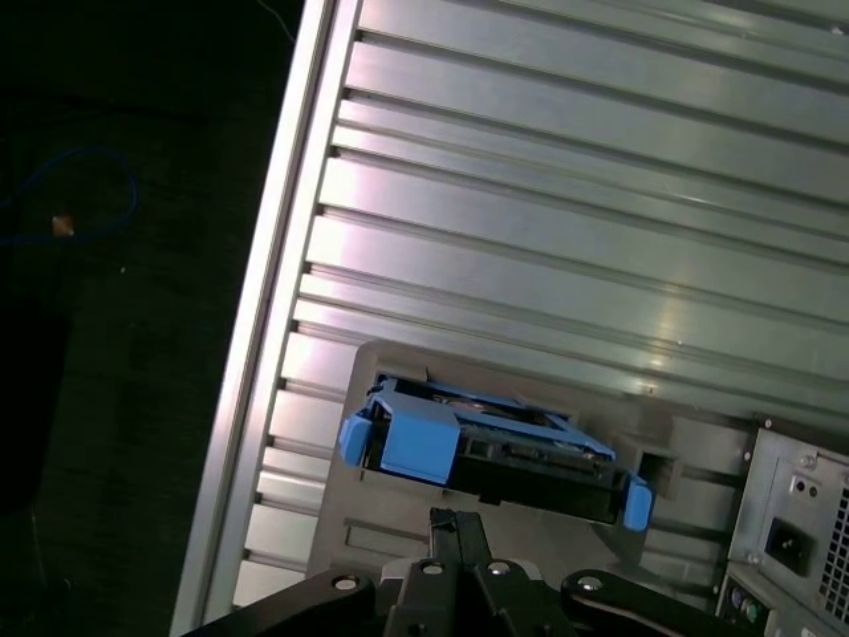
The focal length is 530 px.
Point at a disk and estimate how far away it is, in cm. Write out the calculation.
Location: (531, 459)
Opposite edges: (355, 414), (651, 489)
Size in the image = √((651 - 355)² + (489 - 414)²) = 305 px
Actual size ≈ 11.3 cm
Depth = focal length × actual size / size in the image = 530 × 11.3 / 305 = 19.6 cm
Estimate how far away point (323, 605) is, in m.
0.096
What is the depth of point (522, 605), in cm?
9.2
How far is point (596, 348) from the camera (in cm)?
35.4
